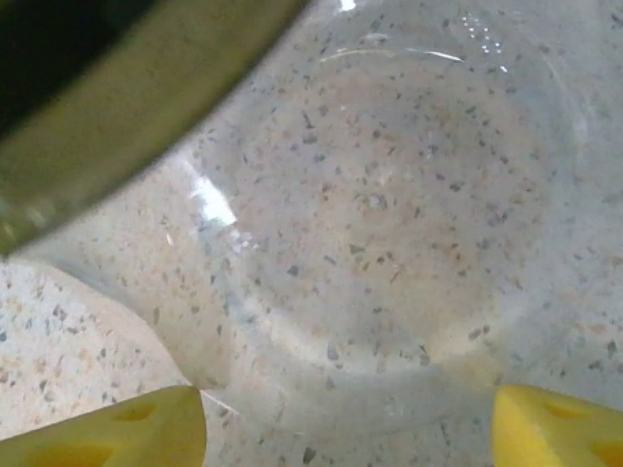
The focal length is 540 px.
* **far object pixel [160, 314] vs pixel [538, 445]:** pixel [160, 314]
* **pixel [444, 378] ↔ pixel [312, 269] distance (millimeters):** 42
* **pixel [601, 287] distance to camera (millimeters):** 112
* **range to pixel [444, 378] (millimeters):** 119
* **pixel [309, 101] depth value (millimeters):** 155
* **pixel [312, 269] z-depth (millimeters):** 139
